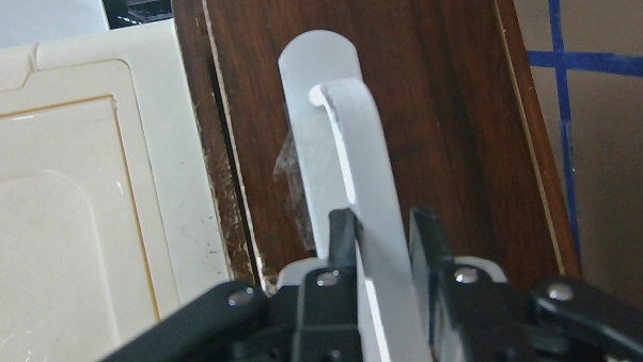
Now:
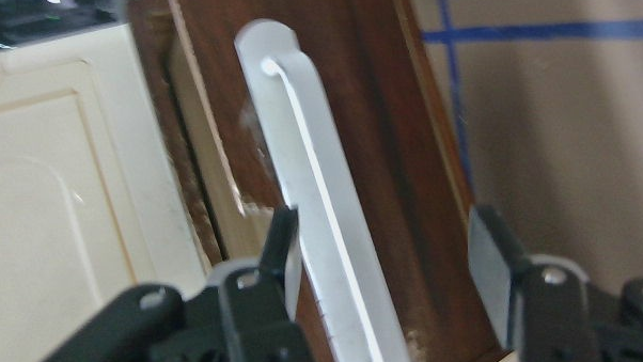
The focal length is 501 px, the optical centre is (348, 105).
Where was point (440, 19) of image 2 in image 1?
[549, 37]
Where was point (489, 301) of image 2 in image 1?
on the gripper
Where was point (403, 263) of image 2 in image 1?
hidden
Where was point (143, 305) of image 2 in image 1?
on the gripper
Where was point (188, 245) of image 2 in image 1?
hidden
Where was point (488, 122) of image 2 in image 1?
[607, 176]
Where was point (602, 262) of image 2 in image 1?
out of view
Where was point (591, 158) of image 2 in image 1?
out of view
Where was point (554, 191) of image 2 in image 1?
out of view
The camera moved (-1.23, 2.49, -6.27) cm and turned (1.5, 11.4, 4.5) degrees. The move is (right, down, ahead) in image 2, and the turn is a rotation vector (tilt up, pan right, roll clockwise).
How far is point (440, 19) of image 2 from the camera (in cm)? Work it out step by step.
In image 1: (549, 37)
Lens distortion: small
Corrected for the turn = (549, 37) rotated by (-1.5, -11.4, -4.5) degrees = (435, 43)
Shift in y = 43 - 19 = 24 px
Pixels from centre = 43 - 105 = -62 px
Depth = (focal length × move down - pixels from centre × move ahead) / shift = (501 × 2.49 - (-62) × (-6.27)) / 24 = (1247.49 - 388.74) / 24 = 858.75 / 24 = 35.8 cm
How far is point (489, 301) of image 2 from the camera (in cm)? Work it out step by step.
In image 1: it moves with the camera, so can't triangulate
Depth ≈ 12.5 cm
